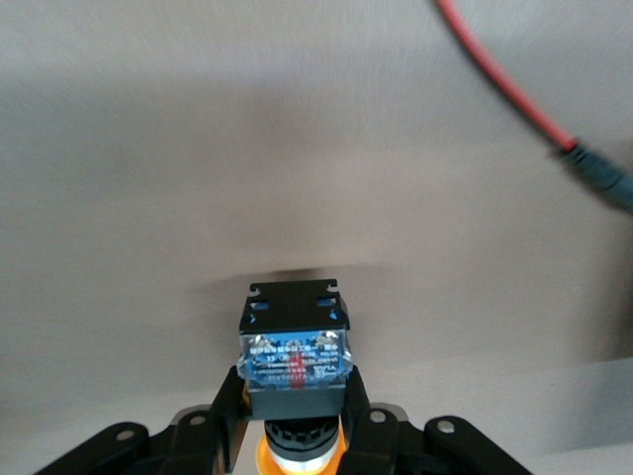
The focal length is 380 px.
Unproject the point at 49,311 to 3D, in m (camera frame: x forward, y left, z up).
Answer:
(0.146, 0.104, -0.027)

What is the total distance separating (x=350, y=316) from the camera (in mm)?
164

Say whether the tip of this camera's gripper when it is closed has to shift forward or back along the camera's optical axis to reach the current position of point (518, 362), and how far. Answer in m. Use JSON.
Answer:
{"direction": "forward", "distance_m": 0.025}

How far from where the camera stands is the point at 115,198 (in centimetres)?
13.1

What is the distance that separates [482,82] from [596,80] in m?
0.042

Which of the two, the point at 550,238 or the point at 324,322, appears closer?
the point at 324,322

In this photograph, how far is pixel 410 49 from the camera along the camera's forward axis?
122mm

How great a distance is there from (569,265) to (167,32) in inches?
7.05

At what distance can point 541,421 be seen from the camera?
0.212 meters

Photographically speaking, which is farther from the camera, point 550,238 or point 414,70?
point 550,238

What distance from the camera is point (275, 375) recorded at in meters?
0.130

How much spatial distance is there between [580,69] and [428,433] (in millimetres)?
130

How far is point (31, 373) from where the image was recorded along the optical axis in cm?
15.7

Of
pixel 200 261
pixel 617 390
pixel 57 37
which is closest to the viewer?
pixel 57 37

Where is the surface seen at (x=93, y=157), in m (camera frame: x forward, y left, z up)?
(0.124, 0.074, 0.028)

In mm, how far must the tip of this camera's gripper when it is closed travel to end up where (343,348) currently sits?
46

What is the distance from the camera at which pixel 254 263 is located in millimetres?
148

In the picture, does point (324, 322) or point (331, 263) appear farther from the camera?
point (331, 263)

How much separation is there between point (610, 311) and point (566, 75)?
0.383 feet

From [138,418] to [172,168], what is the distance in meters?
0.120

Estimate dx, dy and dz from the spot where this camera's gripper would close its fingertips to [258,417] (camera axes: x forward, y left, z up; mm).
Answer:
(-27, 12, -1)

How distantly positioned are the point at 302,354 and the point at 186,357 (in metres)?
0.063

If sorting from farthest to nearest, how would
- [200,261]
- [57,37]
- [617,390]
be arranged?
[617,390], [200,261], [57,37]

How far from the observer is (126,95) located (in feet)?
0.386

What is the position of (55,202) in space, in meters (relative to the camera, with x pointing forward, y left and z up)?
(0.129, 0.090, 0.013)

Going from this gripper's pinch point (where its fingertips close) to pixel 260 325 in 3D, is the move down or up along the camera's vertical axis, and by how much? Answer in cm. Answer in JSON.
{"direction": "up", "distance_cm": 3.4}

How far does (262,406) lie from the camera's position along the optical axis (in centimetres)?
13.4
